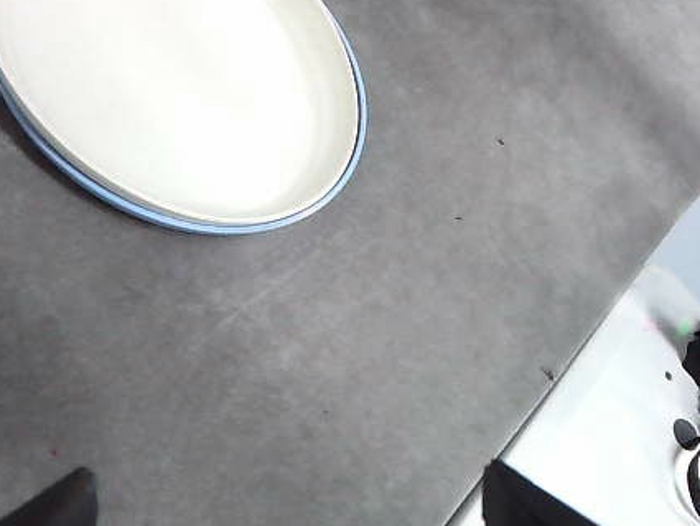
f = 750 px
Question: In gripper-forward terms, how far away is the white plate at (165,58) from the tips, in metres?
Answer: roughly 0.312 m

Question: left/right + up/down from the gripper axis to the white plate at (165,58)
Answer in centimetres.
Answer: left: 6.8 cm / up: 5.5 cm

